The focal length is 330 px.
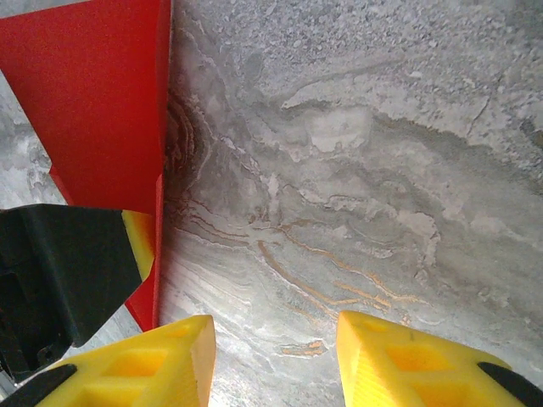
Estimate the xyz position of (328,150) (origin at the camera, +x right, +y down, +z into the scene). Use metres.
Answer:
(0.021, -0.020, 0.125)

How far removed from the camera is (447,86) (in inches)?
3.86

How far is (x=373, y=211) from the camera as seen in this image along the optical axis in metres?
0.117

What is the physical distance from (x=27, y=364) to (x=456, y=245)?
159 millimetres

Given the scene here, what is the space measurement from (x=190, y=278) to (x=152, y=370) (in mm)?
117

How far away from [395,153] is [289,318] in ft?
0.272

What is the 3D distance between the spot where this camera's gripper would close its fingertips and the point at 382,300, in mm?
45

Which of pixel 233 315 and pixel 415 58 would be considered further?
pixel 233 315

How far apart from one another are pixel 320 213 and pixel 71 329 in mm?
111

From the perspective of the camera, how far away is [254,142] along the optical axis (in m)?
0.147

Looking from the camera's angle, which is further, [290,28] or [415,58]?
[290,28]

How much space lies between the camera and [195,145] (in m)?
0.172

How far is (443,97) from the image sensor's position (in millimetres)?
99

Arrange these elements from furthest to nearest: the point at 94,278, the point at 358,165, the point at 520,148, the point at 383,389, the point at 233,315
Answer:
the point at 233,315, the point at 94,278, the point at 358,165, the point at 520,148, the point at 383,389

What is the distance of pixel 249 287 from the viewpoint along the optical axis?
0.159 meters

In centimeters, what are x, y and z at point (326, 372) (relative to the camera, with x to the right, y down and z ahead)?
(2.2, 7.0, 13.6)

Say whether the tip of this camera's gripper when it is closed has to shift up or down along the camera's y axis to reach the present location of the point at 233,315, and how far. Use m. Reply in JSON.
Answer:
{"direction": "down", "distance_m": 0.021}

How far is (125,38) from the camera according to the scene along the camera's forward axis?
189mm

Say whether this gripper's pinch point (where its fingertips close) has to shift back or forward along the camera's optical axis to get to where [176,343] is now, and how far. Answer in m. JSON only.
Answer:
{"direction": "back", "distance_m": 0.021}

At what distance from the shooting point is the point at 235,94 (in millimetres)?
151

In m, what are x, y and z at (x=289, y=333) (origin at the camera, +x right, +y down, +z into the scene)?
(0.008, 0.057, 0.146)

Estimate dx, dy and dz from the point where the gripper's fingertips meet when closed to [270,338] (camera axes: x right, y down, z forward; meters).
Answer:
(-0.002, 0.027, 0.061)

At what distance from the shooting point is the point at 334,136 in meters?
0.123

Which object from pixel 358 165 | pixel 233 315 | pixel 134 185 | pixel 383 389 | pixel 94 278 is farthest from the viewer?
pixel 134 185

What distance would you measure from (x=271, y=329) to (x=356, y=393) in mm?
82

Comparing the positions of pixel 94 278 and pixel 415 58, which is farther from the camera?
pixel 94 278

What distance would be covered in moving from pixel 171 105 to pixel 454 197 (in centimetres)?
14.6
